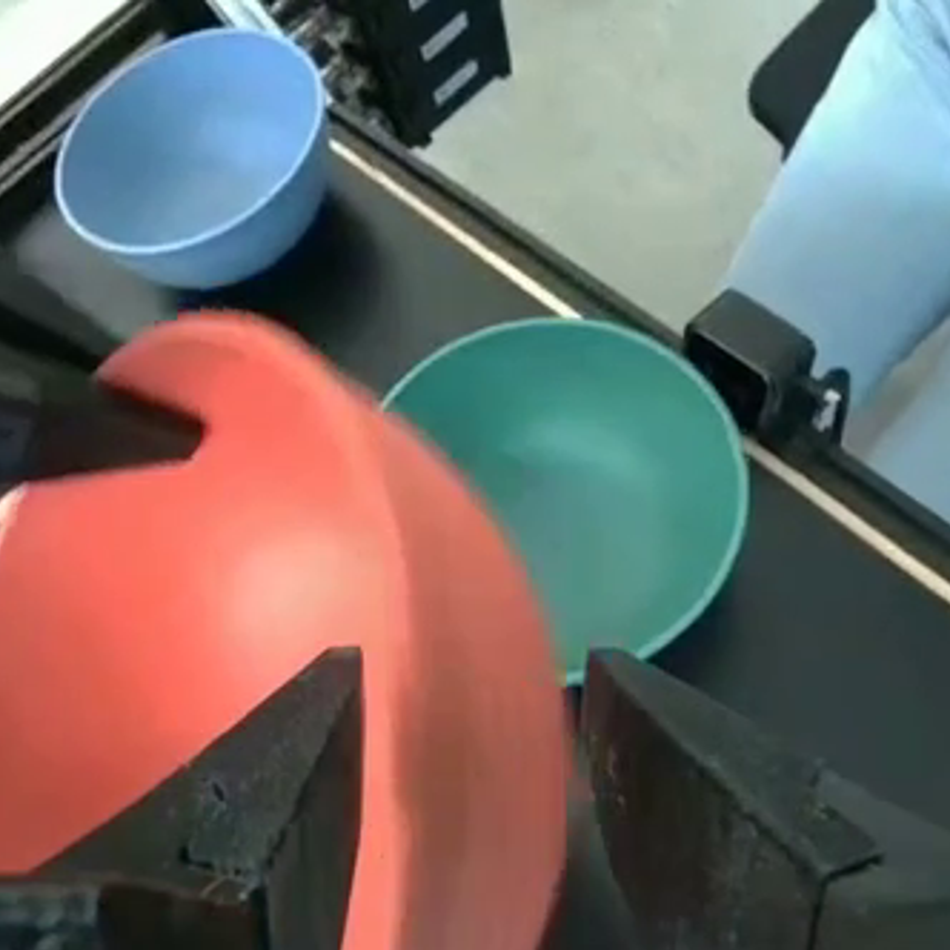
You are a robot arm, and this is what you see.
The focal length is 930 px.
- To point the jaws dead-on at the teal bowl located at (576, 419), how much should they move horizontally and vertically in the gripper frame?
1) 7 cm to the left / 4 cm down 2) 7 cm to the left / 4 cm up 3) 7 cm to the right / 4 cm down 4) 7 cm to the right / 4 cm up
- 3
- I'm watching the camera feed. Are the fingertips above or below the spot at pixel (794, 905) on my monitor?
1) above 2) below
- 1
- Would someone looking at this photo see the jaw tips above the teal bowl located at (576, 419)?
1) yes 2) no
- 2
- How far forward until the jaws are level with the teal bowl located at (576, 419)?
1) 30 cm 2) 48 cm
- 1
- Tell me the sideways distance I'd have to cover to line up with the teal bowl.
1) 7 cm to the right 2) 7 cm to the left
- 1
